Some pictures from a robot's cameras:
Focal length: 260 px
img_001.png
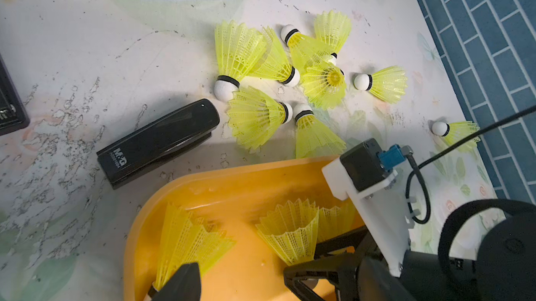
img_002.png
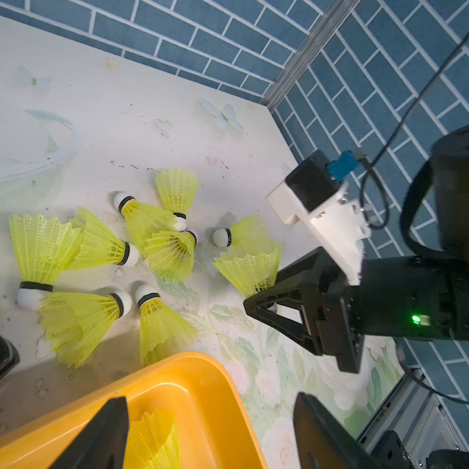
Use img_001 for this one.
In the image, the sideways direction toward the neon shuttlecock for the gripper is right.
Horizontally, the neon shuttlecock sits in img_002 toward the left.
